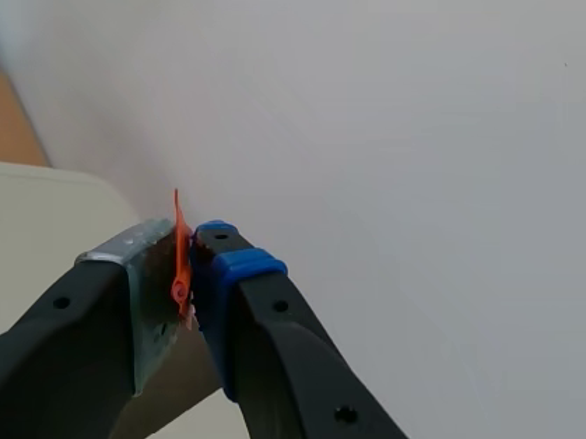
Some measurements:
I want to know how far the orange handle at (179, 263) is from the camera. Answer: 12.4 cm
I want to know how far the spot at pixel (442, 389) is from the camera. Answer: 62.7 cm
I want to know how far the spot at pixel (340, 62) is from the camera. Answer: 68.4 cm
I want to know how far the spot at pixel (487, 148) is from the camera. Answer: 60.6 cm
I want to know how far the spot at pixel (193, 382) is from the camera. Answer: 54.5 cm
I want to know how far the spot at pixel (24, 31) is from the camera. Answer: 99.1 cm
